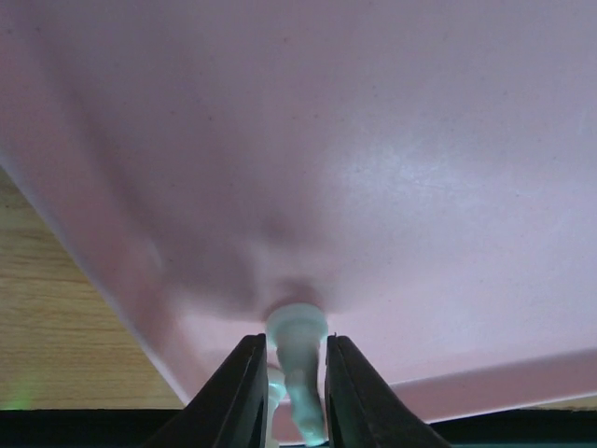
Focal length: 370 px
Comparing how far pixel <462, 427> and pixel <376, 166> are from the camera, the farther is pixel <462, 427>.
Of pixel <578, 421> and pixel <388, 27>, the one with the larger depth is pixel <578, 421>.
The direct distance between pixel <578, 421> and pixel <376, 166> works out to 203 mm.
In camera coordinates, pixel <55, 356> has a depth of 110 mm.
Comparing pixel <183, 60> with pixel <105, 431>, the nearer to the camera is pixel <183, 60>.
